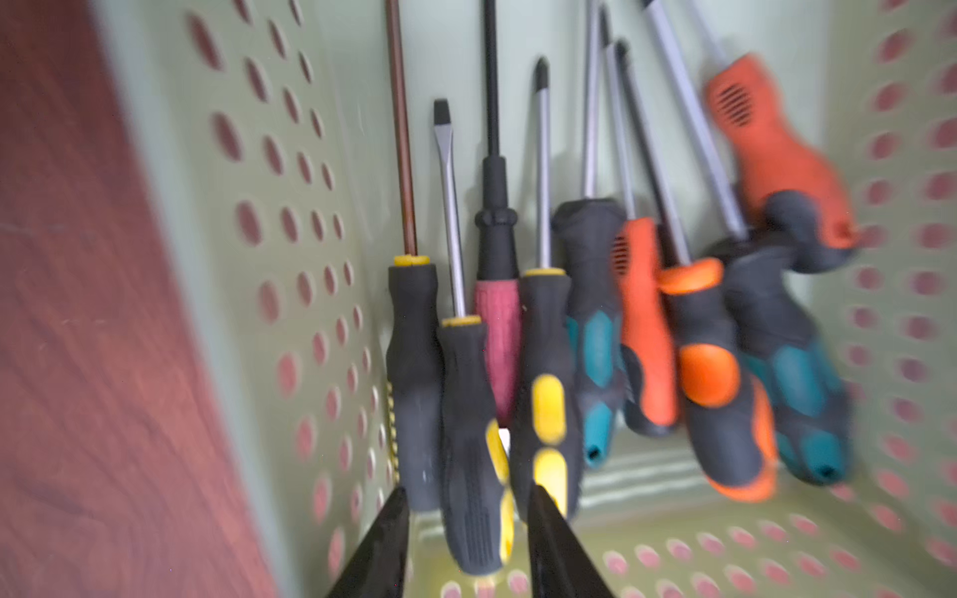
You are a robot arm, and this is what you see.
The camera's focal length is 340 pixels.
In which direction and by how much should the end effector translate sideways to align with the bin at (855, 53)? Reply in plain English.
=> Something like 148 mm right.
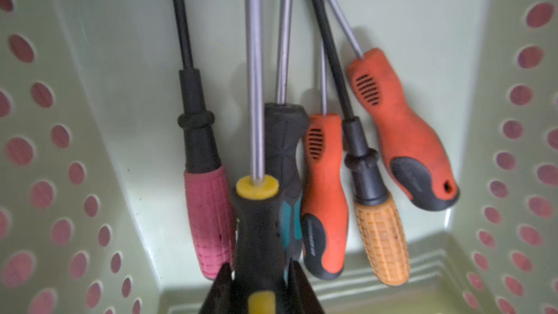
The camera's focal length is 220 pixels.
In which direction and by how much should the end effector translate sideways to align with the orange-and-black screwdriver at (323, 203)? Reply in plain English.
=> Something like 31 mm right.
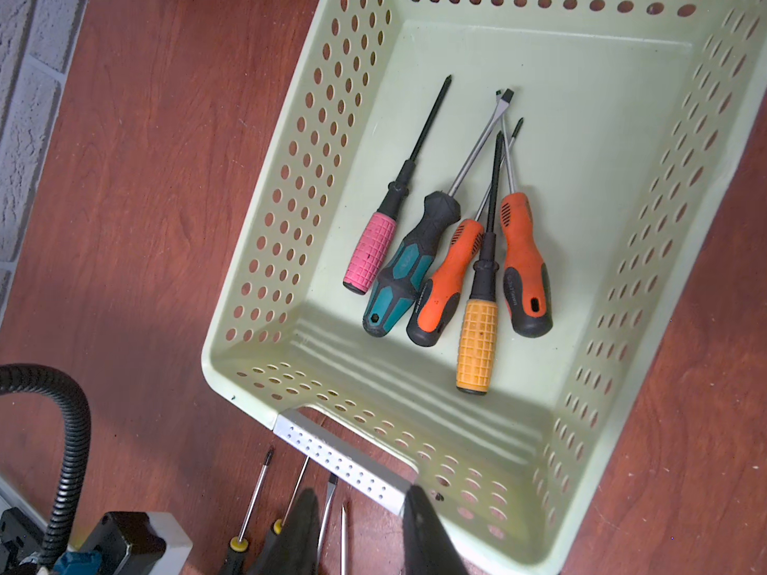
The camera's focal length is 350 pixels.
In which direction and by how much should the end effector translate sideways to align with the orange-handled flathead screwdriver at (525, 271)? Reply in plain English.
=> Something like 92 mm right.
